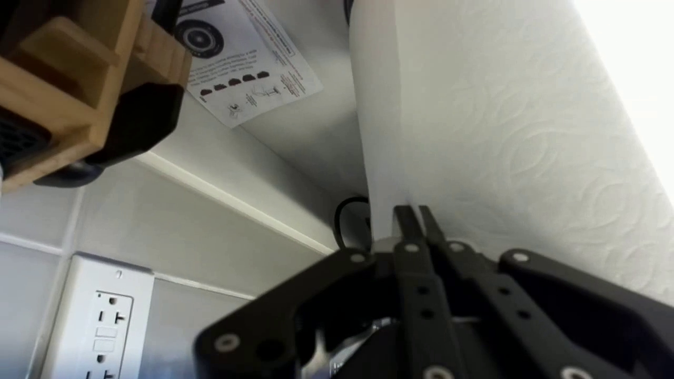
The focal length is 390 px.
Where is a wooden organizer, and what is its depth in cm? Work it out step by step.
Position in the image: (95, 54)
Endpoints: (30, 34), (106, 136)
Span in the image = sqrt((106 - 30)^2 + (136 - 34)^2) = 127 px
True span ≈ 5.8 cm
Distance from the camera = focal length * true span / span in the image = 390 * 5.8 / 127 = 17.8 cm
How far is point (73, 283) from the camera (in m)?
0.280
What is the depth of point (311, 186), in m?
0.618
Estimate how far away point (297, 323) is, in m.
0.095
